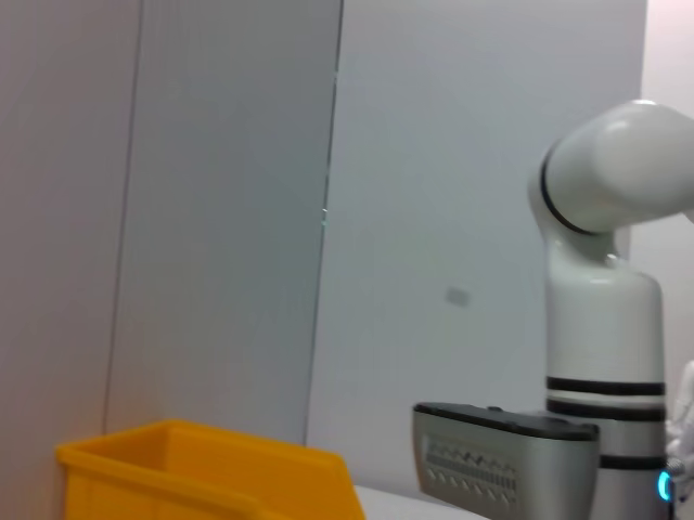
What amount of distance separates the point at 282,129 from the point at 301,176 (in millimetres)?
79

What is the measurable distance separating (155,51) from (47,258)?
21.5 centimetres

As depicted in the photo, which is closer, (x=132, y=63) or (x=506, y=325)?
(x=132, y=63)

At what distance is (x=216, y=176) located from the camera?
69.0cm

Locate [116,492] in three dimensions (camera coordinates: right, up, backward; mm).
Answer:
(-165, -170, -492)

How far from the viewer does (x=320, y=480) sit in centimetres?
56.2

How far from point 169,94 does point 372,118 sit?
0.371m

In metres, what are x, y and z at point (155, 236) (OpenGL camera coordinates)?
(-0.169, 0.024, -0.606)

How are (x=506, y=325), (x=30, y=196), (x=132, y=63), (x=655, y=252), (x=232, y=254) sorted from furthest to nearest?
(x=655, y=252) > (x=506, y=325) > (x=232, y=254) > (x=132, y=63) > (x=30, y=196)

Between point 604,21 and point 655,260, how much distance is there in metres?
1.805

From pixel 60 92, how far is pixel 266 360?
0.420 meters

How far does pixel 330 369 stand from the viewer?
3.040 ft

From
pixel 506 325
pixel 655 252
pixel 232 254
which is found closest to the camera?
pixel 232 254

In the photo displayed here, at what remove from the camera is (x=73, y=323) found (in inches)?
20.57

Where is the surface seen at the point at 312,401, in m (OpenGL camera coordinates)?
(-0.038, -0.196, -0.934)

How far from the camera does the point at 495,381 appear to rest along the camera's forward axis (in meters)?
0.845

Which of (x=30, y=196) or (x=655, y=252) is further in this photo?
(x=655, y=252)

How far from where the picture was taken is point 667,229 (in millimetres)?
2398

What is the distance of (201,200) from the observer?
66.9cm

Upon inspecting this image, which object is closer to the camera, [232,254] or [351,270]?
[232,254]

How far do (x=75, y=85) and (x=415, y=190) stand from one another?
493mm

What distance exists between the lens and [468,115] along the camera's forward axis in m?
0.872

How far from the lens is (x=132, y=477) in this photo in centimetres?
48.2
